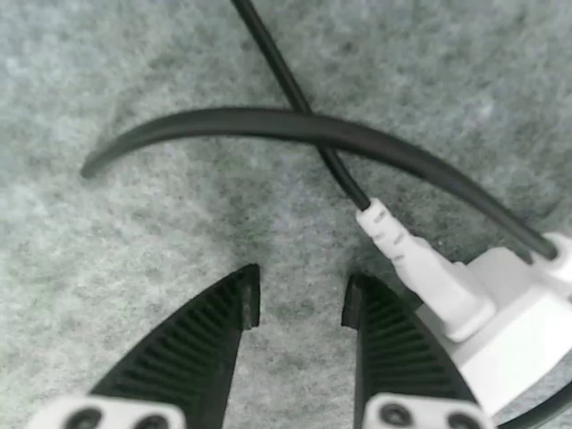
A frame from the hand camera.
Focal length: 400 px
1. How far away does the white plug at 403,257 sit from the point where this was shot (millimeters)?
102
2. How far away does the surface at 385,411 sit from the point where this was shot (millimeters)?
70
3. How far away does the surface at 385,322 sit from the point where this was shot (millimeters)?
97
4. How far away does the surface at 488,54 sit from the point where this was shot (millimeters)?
93
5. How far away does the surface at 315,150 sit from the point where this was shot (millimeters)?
105
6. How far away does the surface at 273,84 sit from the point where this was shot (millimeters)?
97
